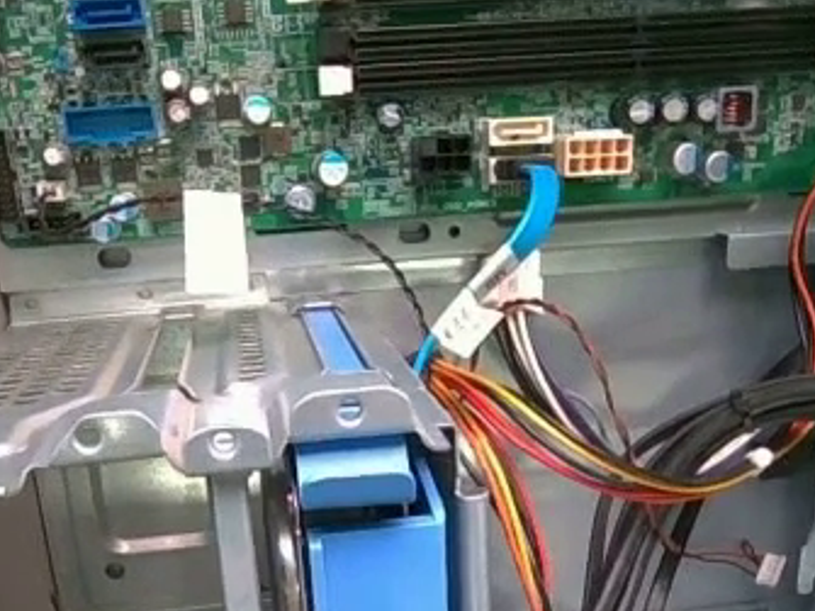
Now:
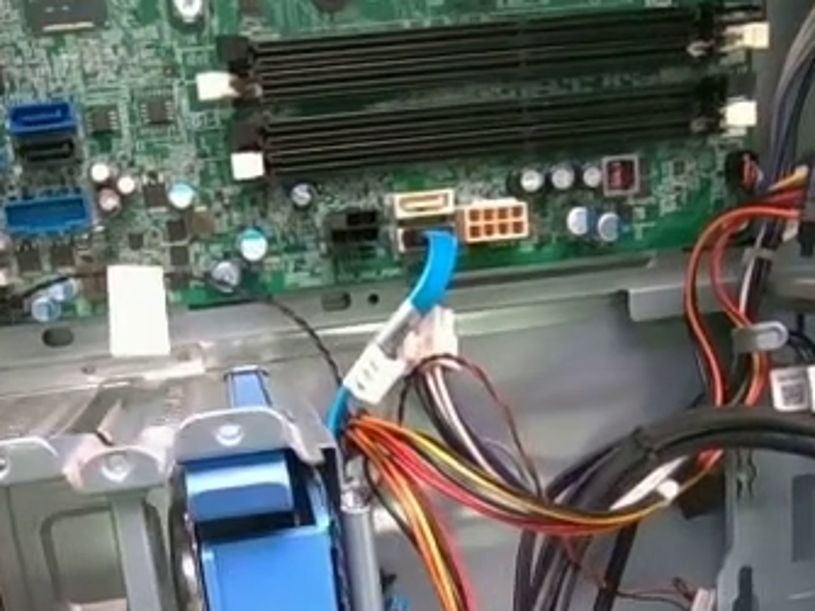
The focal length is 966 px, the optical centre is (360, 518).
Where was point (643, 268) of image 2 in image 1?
[745, 212]
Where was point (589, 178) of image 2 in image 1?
[704, 111]
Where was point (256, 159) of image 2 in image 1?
[345, 74]
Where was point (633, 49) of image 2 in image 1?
out of view
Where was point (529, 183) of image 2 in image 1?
[638, 114]
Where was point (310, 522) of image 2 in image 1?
[425, 511]
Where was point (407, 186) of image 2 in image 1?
[503, 110]
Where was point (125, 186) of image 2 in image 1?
[198, 96]
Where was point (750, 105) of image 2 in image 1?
out of view
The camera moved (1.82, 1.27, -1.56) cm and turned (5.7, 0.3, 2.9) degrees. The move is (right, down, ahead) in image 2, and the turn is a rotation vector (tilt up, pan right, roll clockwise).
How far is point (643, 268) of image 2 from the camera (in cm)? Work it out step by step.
Same point in image 1: (745, 212)
Lens distortion: small
Without the rotation = (745, 212) rotated by (-5.7, -0.3, -2.9) degrees = (716, 297)
Disparity in x = 716 - 643 = 73 px
Pixels from centre = 716 - 360 = 356 px
Depth = (focal length * move right - pixels from centre * move ahead) / disparity = (966 * 1.82 - 356 * (-1.56)) / 73 = (1758.12 - (-555.36)) / 73 = 2313.48 / 73 = 31.7 cm
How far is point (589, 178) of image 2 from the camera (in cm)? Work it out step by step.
Same point in image 1: (704, 111)
Lens distortion: small
Without the rotation = (704, 111) rotated by (-5.7, -0.3, -2.9) degrees = (668, 205)
Disparity in x = 668 - 589 = 79 px
Pixels from centre = 668 - 360 = 308 px
Depth = (focal length * move right - pixels from centre * move ahead) / disparity = (966 * 1.82 - 308 * (-1.56)) / 79 = (1758.12 - (-480.48)) / 79 = 2238.6 / 79 = 28.3 cm
